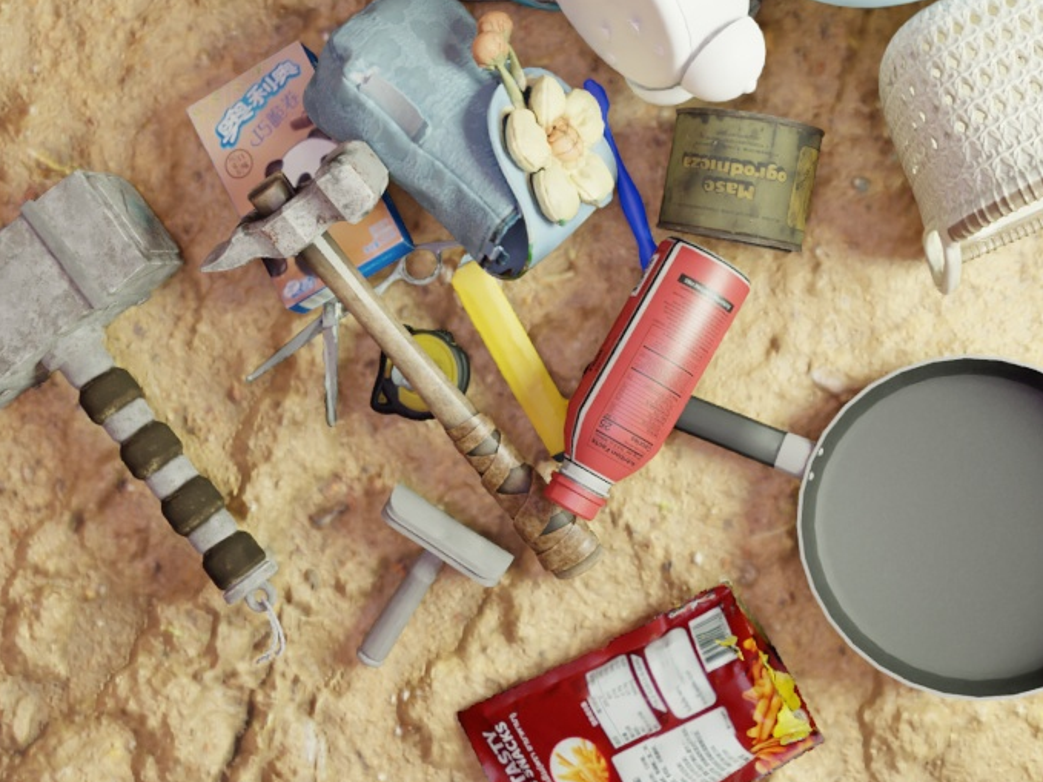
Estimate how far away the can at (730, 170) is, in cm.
84.8
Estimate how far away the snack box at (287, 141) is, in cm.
89.2
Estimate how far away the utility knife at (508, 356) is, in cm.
89.9
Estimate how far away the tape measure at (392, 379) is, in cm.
90.5
